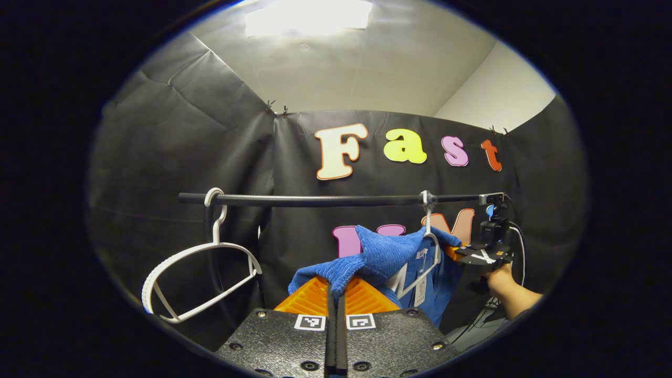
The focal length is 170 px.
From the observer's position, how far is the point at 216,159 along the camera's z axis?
1.446ft

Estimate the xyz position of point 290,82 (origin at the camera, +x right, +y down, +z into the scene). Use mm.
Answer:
(-505, -1403, 1460)

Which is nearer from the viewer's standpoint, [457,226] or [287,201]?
[287,201]

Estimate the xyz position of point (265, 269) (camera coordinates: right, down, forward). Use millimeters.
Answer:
(-297, 377, 602)

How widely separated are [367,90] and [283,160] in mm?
1569

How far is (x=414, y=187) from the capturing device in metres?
0.70

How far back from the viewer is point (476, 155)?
753 mm

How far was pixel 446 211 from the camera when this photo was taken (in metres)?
0.66

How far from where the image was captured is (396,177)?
0.72 meters

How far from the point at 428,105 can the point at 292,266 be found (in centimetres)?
245.4

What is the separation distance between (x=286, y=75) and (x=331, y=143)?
139.3 cm

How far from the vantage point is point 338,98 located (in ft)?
5.79

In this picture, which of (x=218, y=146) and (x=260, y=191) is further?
(x=260, y=191)

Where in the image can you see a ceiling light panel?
(308, 16)

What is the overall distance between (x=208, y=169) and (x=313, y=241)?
499mm

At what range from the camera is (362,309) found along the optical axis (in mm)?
79

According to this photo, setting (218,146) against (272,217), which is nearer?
(218,146)

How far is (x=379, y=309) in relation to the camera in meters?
0.08
